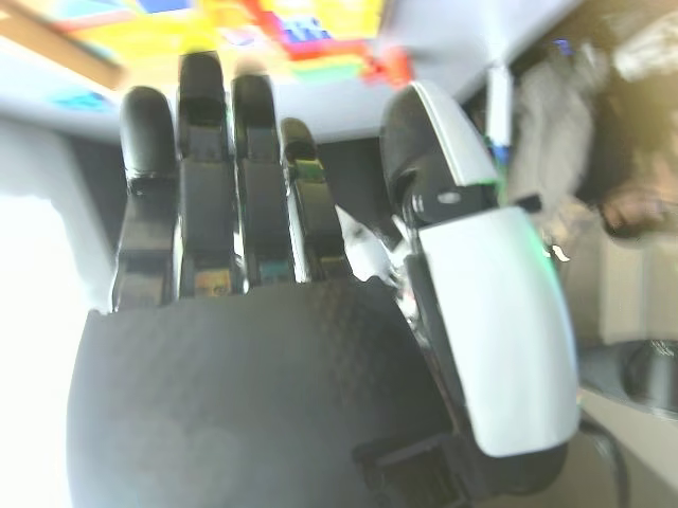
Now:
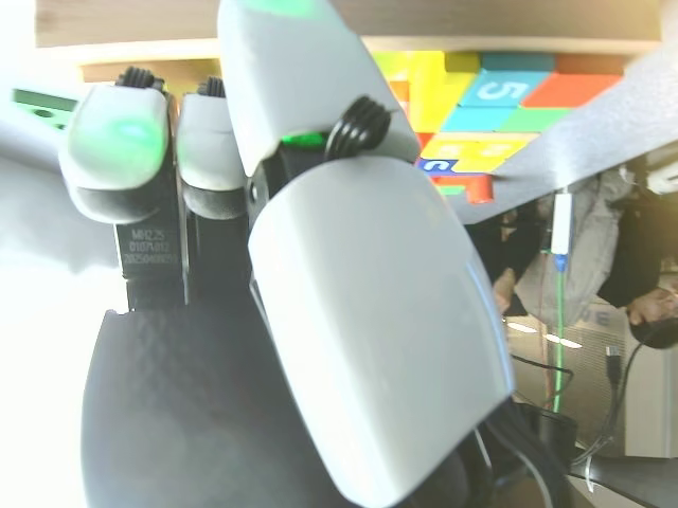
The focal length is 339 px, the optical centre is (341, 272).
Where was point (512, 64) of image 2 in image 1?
out of view
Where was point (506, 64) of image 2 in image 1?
out of view
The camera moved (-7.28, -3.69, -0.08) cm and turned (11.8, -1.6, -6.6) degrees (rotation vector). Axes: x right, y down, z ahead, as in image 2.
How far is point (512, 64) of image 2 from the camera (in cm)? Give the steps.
In image 1: out of view, so can't triangulate
Depth: about 13.0 cm
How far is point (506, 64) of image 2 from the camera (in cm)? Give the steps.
In image 1: out of view, so can't triangulate
Depth: about 13.0 cm
